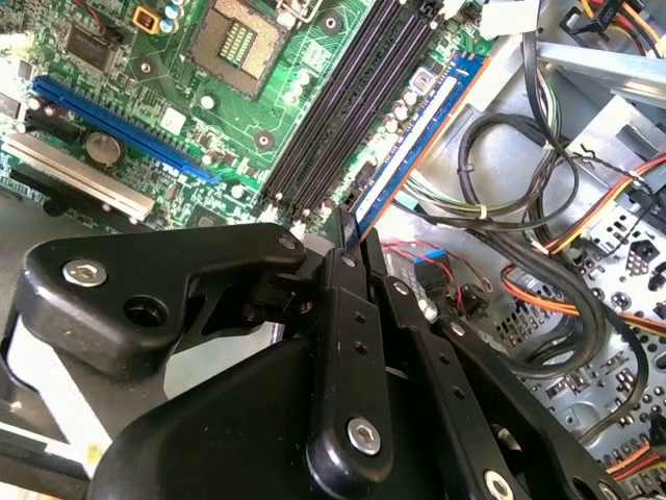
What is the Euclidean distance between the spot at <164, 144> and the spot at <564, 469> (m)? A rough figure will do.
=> 0.25 m
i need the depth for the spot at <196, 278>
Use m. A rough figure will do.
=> Roughly 0.08 m from the viewpoint.
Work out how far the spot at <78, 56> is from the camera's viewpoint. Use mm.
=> Looks like 226 mm.
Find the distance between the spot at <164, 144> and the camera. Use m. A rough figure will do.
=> Close to 0.25 m.
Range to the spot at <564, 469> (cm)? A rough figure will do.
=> The camera is 8 cm from the spot at <564, 469>.
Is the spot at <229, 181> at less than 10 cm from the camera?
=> no
